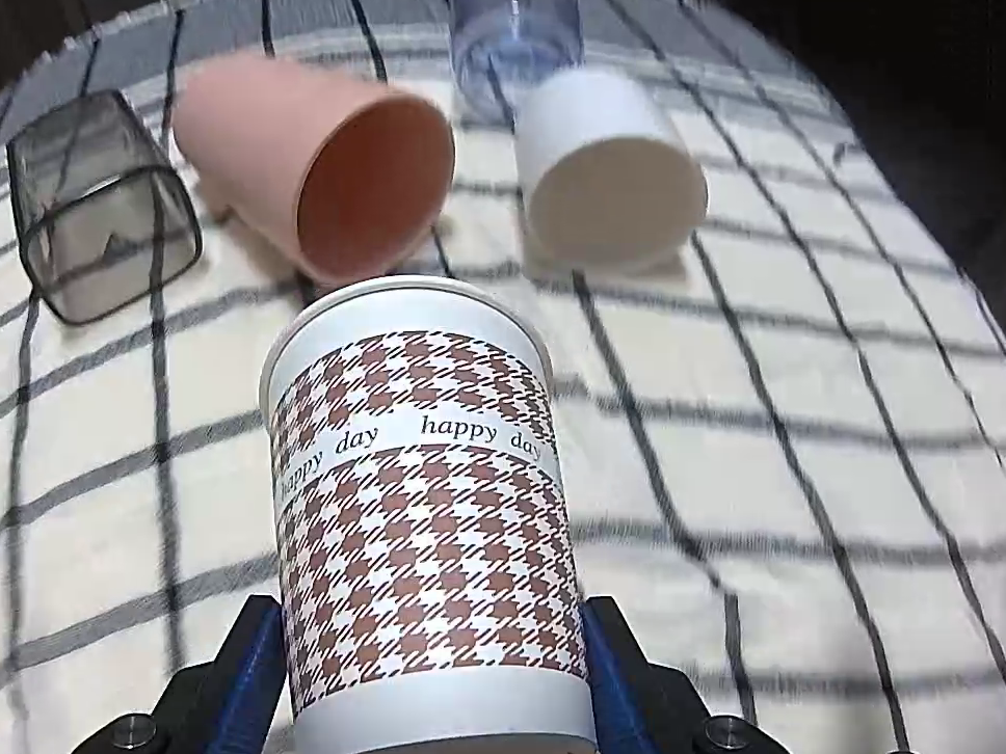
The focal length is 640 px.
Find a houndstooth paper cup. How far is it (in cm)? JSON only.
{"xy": [422, 524], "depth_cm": 10.0}
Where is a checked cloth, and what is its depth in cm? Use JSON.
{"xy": [826, 506], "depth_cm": 19.1}
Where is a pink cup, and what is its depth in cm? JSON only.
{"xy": [266, 131], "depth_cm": 18.8}
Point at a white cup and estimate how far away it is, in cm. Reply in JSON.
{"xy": [612, 183], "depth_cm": 20.0}
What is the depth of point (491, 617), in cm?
9.2
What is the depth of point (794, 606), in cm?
17.5
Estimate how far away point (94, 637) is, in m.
0.171
